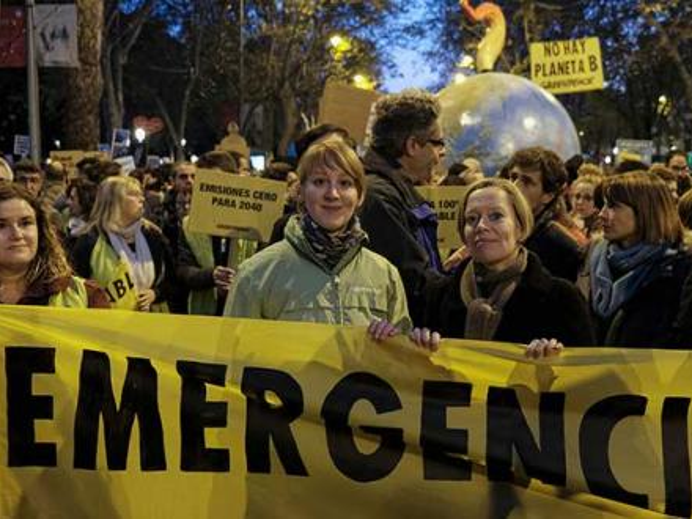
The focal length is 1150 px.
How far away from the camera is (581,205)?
7579 mm

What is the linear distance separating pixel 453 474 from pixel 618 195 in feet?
5.75

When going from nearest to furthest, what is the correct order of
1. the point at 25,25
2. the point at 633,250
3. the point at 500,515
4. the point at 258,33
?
the point at 500,515, the point at 633,250, the point at 25,25, the point at 258,33

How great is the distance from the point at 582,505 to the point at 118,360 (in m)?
1.63

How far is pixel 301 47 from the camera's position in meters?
43.0

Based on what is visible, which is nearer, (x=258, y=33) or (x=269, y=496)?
(x=269, y=496)

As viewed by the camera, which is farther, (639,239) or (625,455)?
(639,239)

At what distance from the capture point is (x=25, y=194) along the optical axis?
13.1 feet

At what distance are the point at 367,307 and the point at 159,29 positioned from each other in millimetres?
45698

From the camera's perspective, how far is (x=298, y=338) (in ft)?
12.9

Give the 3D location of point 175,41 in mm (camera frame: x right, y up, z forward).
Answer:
(-7364, 9403, 49818)

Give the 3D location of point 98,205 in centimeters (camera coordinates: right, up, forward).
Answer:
(-144, 32, 672)

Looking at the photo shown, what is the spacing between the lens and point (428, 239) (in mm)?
4908

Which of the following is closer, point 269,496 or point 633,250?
point 269,496

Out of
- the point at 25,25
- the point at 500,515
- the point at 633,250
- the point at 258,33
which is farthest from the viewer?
the point at 258,33

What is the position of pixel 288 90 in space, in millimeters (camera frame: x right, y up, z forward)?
(-2144, 6320, 43053)

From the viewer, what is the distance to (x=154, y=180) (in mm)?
13133

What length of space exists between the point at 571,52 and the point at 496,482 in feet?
40.2

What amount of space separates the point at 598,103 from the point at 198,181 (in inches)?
2204

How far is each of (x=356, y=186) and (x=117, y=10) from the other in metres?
32.5

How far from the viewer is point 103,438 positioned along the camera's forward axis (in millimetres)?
3885

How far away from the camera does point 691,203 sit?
6030 millimetres

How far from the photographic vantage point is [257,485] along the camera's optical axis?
3.89 m
